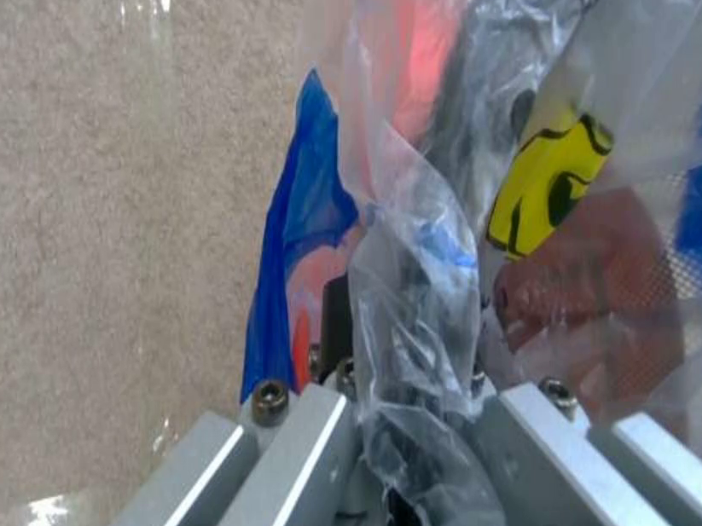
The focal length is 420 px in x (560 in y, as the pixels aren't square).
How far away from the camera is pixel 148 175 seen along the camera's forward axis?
1.205 feet

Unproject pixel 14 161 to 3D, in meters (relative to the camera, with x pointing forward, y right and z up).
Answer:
(0.328, -0.270, 0.061)

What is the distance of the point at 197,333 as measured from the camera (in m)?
0.361

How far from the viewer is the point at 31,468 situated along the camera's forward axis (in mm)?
298

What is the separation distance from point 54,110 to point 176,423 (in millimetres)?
223

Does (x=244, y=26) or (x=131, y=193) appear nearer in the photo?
(x=131, y=193)

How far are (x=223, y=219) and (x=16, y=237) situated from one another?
0.523 ft

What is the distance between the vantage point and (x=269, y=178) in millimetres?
415

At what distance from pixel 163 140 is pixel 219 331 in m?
0.141

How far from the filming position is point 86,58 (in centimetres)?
36.4

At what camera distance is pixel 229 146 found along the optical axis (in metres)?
0.403

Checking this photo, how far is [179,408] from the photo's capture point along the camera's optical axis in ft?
1.134

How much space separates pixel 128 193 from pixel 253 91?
143mm

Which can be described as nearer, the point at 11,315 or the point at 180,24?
the point at 11,315

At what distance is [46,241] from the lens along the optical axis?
32.6 cm

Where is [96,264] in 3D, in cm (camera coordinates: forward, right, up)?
(33.8, -20.9, -0.1)

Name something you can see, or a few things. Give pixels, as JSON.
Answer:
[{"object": "bunched clear bag", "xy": [413, 323]}]
